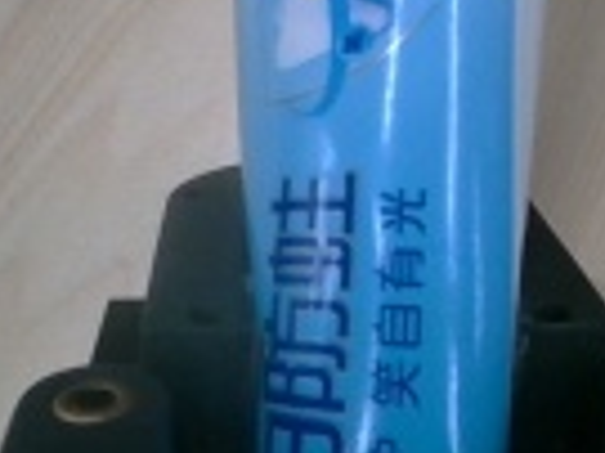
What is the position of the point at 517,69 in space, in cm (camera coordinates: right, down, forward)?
(1.6, -1.2, 7.5)

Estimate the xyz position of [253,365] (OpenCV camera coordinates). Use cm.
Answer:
(-0.4, 1.1, 7.9)

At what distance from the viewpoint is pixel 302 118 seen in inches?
2.99

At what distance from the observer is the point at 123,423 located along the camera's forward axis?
7.1 cm

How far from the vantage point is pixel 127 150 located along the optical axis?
0.684ft

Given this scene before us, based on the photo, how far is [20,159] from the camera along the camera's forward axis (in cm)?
20.8

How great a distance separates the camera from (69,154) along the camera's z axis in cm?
20.8

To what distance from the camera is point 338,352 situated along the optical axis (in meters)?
0.076

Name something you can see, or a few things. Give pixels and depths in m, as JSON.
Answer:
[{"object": "tube", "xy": [387, 96], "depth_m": 0.074}]

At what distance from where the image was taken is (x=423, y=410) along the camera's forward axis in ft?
0.250

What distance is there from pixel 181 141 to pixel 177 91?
12 mm

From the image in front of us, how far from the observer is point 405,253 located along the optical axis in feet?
0.248

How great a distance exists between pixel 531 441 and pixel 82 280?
13.4 cm

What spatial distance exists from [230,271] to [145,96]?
13.3 centimetres
